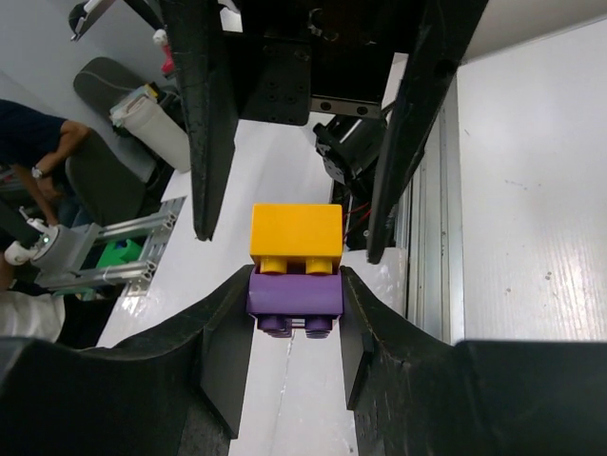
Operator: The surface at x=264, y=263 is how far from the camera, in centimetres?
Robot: Roughly 12.7 centimetres.
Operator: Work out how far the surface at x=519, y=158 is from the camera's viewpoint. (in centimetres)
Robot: About 46.3 centimetres.
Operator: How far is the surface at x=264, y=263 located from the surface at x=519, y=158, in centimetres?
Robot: About 45.4 centimetres apart.
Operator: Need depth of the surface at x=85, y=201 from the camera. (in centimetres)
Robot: Around 166.1 centimetres.
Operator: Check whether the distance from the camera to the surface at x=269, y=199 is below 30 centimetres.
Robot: no
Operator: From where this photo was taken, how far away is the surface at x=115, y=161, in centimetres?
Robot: Roughly 186.3 centimetres from the viewpoint.
